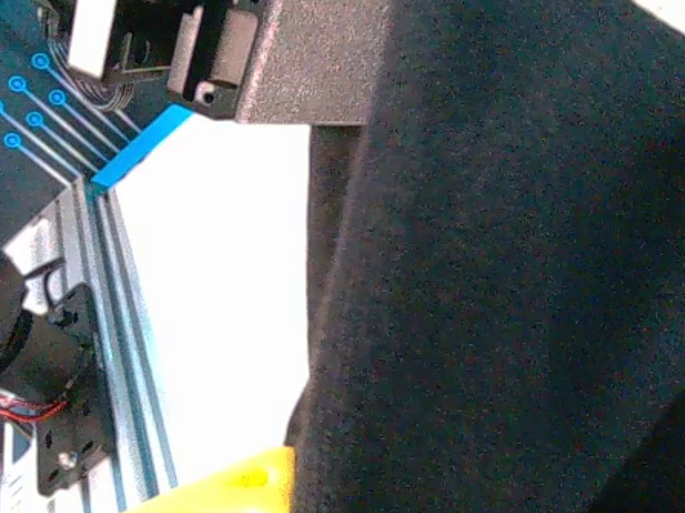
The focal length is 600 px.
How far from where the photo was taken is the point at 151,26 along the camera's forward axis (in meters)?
0.14

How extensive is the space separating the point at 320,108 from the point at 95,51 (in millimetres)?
51

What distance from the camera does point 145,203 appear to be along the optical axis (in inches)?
23.08

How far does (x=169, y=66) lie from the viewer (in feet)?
0.49

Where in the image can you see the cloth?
(539, 266)

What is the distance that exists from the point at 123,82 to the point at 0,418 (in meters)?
0.48

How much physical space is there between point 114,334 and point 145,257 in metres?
0.08

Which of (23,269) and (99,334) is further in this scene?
(23,269)

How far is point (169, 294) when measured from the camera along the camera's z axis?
478 millimetres

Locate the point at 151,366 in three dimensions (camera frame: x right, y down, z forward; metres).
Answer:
(-0.144, 0.082, 0.441)

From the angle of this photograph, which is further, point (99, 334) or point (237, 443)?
point (99, 334)

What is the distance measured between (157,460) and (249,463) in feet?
1.10

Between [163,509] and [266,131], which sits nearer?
[163,509]

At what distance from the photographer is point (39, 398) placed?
0.44 m

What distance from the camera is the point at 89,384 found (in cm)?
45.0

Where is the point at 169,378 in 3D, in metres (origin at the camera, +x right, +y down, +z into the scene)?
(-0.124, 0.087, 0.421)

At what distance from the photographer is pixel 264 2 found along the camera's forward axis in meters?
0.13

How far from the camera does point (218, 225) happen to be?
0.50m
